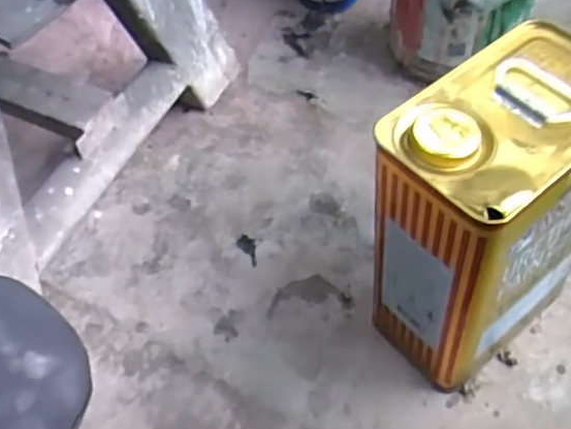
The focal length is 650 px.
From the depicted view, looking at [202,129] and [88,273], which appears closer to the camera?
[88,273]

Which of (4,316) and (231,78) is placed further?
(231,78)

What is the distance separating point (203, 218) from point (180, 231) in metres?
0.027

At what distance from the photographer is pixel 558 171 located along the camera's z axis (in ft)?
1.221

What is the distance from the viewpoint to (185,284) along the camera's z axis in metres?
0.642

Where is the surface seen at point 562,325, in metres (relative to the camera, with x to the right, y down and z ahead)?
(0.248, 0.099, 0.576)

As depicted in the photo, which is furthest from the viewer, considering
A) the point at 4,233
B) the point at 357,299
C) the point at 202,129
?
the point at 202,129

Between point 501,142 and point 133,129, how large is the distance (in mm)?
393

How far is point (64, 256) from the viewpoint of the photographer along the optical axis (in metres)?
0.673

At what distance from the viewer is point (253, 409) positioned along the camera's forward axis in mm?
569

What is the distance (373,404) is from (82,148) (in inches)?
13.88

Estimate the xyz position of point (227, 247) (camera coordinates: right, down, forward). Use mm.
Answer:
(-58, 33, 662)

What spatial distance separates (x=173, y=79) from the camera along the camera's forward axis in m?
0.695

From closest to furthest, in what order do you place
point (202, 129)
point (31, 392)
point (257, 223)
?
1. point (31, 392)
2. point (257, 223)
3. point (202, 129)

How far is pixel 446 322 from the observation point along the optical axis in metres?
0.468

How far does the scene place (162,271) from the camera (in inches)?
25.90

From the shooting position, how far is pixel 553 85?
0.413 metres

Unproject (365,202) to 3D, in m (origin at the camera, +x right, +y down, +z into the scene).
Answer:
(0.082, -0.013, 0.666)

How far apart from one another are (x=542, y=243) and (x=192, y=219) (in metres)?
0.372

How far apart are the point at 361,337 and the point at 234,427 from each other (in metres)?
0.136

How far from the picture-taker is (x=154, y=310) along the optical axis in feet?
2.061

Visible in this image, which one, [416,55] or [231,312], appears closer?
[231,312]

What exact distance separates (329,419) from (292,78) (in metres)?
0.413
